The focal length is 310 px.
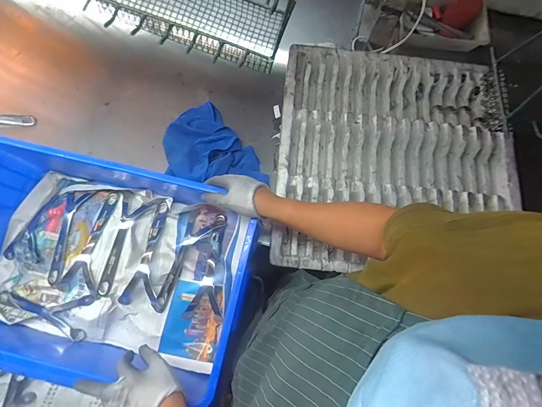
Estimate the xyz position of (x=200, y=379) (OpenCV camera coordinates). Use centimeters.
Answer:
(-13.1, 32.6, 58.2)

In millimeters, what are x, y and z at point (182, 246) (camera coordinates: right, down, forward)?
(-184, 90, 654)

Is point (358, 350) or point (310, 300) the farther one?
point (310, 300)

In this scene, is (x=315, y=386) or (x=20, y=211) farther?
(x=20, y=211)

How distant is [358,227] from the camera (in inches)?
18.31

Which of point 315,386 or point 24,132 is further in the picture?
point 24,132

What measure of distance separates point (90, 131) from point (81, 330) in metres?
0.48

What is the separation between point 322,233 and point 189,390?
1.244 ft

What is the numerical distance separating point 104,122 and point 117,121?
0.100ft

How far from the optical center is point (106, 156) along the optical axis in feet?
2.57

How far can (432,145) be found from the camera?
2.405 feet

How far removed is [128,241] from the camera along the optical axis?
0.64 metres

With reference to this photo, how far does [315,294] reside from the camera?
0.35 metres

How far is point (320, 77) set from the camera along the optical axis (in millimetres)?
784

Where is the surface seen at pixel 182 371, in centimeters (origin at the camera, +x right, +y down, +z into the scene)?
(-16.7, 31.9, 59.5)

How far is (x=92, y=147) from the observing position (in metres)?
0.79

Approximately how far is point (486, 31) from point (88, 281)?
43.15 inches

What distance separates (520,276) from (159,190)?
0.61 metres

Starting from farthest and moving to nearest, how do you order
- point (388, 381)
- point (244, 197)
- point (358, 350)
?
point (244, 197), point (358, 350), point (388, 381)

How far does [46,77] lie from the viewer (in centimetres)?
84.7

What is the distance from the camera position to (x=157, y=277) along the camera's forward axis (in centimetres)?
63.8

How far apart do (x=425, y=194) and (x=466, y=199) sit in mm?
88

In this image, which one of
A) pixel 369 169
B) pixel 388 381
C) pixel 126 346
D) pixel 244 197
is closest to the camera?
pixel 388 381
